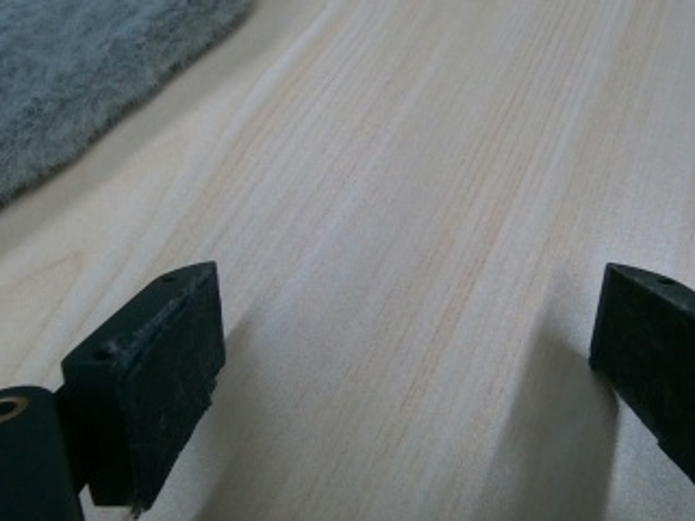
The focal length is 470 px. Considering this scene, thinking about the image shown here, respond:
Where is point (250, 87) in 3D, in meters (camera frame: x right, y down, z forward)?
(-0.030, -0.053, 0.145)

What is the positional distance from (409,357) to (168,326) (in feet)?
0.179

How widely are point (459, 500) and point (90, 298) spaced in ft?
0.310

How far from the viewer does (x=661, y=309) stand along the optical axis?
0.074m

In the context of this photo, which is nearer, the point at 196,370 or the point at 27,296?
the point at 196,370

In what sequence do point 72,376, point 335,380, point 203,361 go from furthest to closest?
point 335,380, point 203,361, point 72,376

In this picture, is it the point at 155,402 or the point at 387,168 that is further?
the point at 387,168

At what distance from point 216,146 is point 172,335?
0.252 ft

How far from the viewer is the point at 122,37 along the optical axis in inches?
4.86

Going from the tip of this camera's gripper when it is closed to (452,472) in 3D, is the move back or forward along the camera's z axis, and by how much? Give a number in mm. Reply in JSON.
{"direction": "back", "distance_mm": 18}

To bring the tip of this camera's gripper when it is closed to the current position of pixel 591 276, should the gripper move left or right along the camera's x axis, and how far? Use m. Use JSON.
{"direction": "right", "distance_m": 0.045}

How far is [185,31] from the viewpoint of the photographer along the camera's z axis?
13.7cm

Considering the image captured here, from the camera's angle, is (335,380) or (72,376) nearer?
(72,376)

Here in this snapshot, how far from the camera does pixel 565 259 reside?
0.116m

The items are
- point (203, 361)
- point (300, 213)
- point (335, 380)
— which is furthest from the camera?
point (300, 213)

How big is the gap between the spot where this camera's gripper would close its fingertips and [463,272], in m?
0.014

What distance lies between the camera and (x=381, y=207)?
124mm

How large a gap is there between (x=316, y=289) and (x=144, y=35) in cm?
8.3

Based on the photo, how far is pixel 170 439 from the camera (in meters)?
0.072

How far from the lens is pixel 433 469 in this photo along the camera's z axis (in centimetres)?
9.5

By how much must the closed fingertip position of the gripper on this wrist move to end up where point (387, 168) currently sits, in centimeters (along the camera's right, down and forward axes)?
(-0.4, -3.2, 1.8)

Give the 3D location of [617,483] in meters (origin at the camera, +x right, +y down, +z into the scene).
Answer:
(0.055, 0.045, 0.092)

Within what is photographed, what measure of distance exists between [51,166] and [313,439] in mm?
99

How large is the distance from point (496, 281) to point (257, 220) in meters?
0.062

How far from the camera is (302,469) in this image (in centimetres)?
9.5

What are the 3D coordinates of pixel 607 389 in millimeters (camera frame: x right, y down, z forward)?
(57, 28, 101)

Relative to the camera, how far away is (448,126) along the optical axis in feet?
0.448
